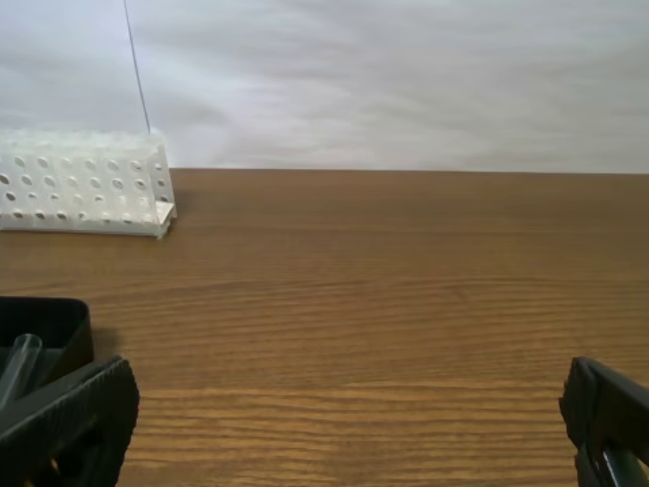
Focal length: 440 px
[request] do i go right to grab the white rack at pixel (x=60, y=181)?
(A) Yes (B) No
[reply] (B)
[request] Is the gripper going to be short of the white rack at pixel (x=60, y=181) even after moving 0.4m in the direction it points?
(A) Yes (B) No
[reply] (B)
